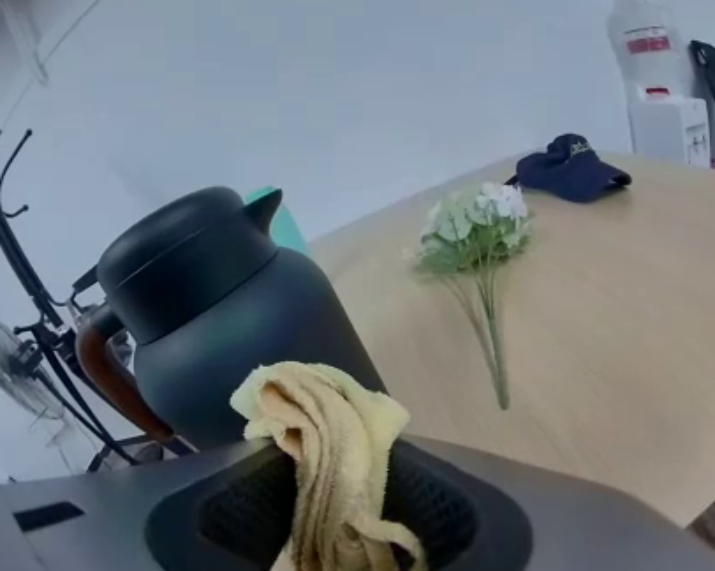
Tell me how far into the scene the point at (349,279) sits, measured from the camera. (Unit: centimeters) Number only.

52.9

What is the direct line distance between the point at (356,466) and the point at (150,154), in centimeters? Number only.

123.3

Which is the closer of the two, the point at (150,154) or the point at (157,251)?

point at (157,251)

